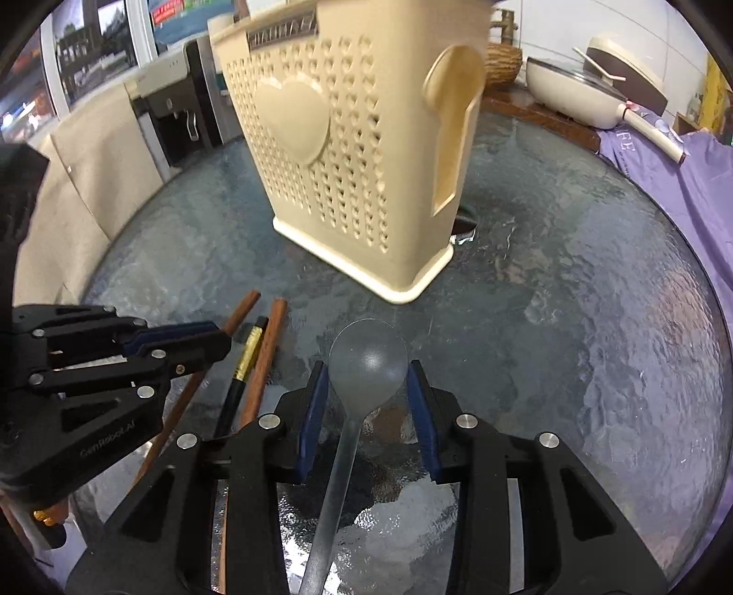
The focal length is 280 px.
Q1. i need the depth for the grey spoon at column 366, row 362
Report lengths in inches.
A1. 4.7 in

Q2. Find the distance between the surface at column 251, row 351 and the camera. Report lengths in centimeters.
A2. 14.2 cm

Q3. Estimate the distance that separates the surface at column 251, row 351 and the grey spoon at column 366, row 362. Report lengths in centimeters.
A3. 6.7 cm

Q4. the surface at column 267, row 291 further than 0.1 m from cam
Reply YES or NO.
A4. YES

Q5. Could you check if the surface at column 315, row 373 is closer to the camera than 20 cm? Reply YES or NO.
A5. YES

